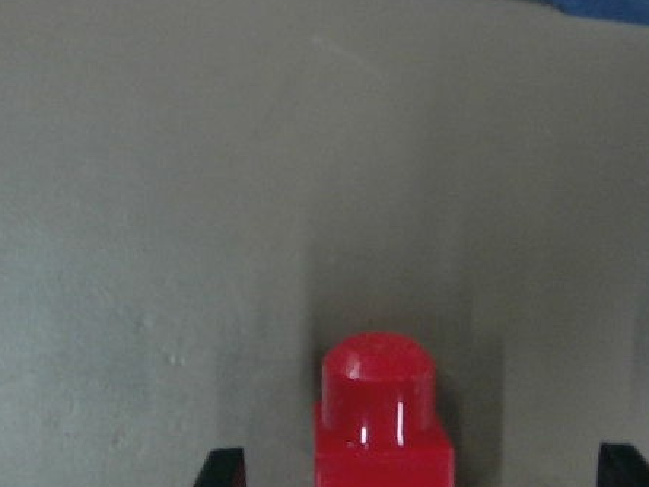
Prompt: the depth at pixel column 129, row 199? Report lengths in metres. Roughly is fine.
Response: Estimated at 0.17 m.

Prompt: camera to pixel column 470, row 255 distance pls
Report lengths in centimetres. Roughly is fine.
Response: Looks like 17 cm.

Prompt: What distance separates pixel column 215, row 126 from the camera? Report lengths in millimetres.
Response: Roughly 168 mm from the viewpoint.

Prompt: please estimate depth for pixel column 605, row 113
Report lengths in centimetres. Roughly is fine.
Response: It's about 17 cm away.

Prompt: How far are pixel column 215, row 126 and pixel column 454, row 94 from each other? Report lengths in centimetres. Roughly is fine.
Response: approx 6 cm

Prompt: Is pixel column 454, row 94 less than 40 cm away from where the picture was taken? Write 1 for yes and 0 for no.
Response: 1

